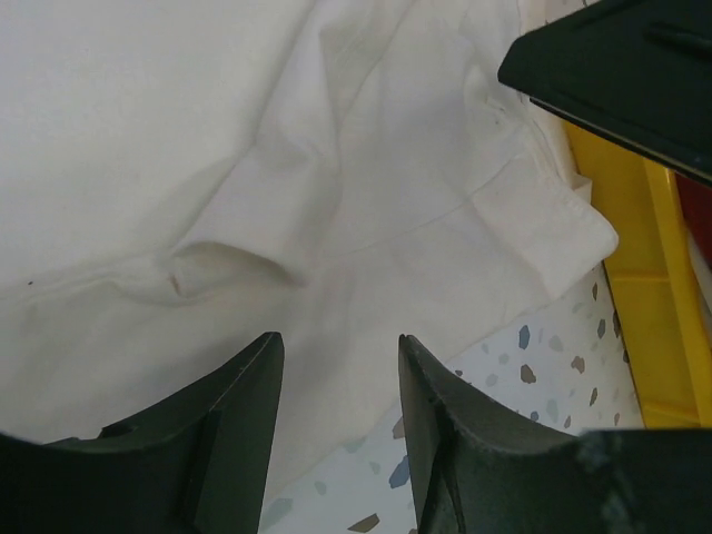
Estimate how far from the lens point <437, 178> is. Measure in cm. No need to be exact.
That's 24 centimetres.

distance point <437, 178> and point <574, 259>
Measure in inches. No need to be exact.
About 4 inches apart.

